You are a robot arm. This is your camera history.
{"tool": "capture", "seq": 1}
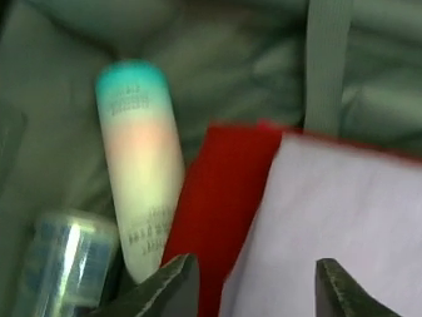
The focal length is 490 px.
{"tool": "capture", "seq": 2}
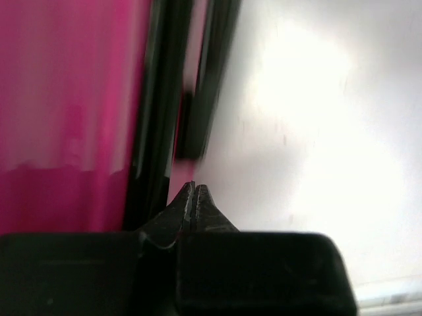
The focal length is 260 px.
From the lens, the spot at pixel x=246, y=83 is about 21 centimeters away.
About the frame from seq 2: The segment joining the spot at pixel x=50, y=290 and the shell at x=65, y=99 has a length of 18 centimeters.
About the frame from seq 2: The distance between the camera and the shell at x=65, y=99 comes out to 18 centimeters.
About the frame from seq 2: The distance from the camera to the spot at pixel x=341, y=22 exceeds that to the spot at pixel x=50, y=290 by 16 centimeters.
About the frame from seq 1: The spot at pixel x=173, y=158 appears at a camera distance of 29 centimeters.
